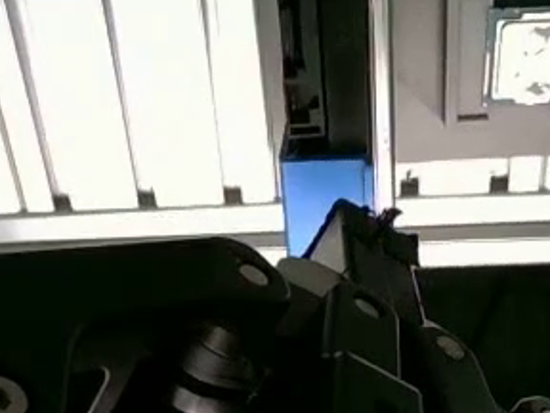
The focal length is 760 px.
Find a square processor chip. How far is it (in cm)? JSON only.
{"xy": [537, 43], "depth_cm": 28.4}
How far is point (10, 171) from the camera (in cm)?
33.8
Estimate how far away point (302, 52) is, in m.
0.159
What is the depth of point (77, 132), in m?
0.329
